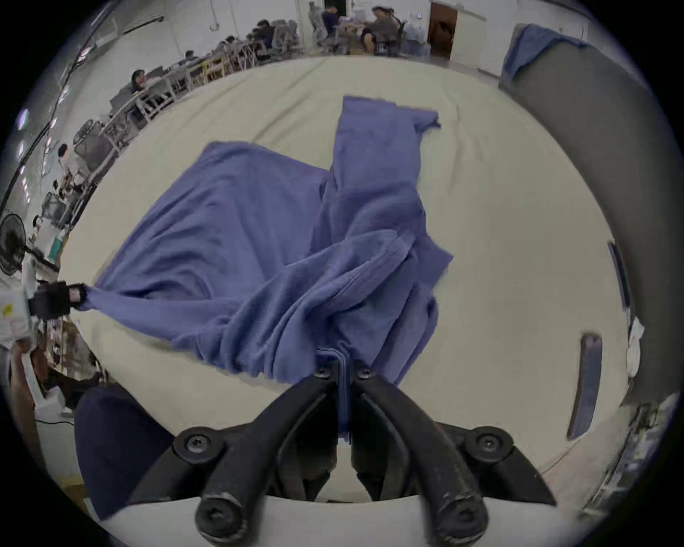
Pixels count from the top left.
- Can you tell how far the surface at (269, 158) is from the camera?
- Estimated at 0.185 m.
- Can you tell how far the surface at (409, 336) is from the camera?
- Estimated at 0.136 m.
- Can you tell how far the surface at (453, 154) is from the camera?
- Estimated at 0.246 m.
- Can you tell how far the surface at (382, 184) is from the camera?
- Estimated at 0.155 m.
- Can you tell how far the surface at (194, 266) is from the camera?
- Estimated at 0.148 m.
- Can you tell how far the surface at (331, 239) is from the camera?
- Estimated at 0.145 m.
